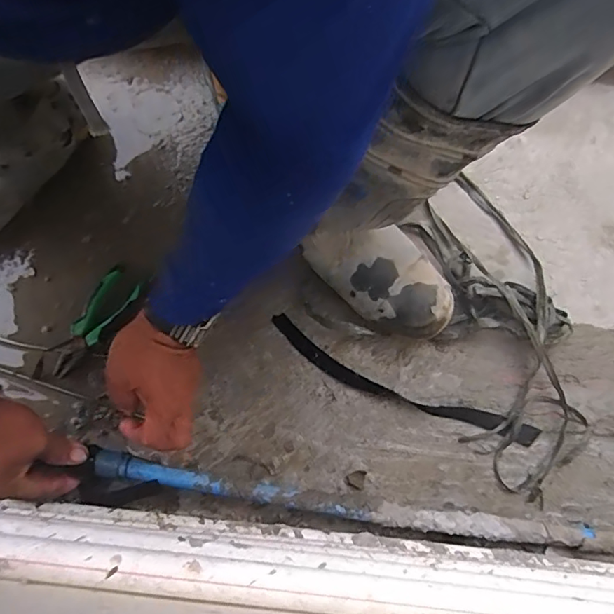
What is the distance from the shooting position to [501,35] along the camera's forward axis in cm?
29.5

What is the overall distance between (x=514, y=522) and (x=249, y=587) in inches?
13.81

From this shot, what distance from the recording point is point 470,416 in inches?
24.26

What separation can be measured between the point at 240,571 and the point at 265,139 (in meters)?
0.277

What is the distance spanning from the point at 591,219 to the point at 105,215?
2.264ft

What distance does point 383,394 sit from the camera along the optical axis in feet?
2.055

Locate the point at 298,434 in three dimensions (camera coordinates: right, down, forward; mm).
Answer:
(-10, 155, 611)

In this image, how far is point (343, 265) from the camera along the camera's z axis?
2.012ft

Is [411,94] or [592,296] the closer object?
[411,94]

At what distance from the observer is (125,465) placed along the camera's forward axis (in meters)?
0.544

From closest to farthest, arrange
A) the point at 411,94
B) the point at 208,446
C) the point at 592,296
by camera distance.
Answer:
the point at 411,94 < the point at 208,446 < the point at 592,296

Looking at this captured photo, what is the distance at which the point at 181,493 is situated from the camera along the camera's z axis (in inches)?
23.31

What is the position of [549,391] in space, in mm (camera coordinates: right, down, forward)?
(299, 104, 618)

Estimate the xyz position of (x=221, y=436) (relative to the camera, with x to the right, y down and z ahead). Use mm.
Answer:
(-104, 158, 614)

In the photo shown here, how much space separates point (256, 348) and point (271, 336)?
2.5 centimetres

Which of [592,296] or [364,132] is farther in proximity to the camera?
[592,296]

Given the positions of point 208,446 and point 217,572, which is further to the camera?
point 208,446

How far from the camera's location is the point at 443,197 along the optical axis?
0.722 m

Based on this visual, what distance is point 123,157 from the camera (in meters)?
0.820

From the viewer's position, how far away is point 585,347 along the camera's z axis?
0.646 m

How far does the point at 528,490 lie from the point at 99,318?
568 millimetres

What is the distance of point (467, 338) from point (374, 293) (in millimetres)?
149

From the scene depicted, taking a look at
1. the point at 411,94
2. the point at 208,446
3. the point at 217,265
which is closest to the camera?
the point at 411,94
